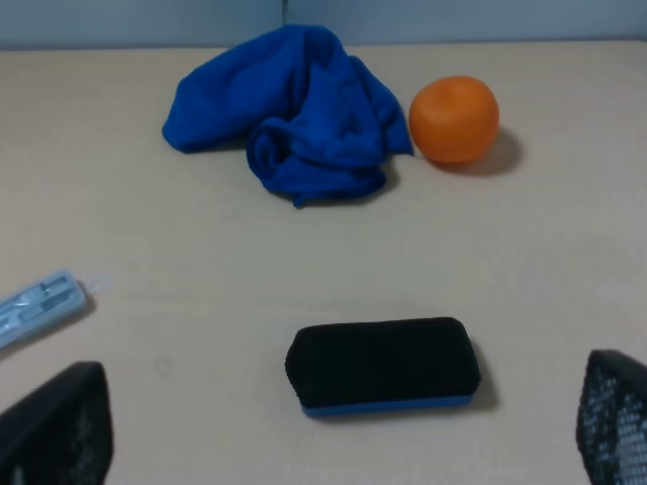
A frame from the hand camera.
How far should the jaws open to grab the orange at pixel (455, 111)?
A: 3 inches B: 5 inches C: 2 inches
A
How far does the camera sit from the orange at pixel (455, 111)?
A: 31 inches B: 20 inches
B
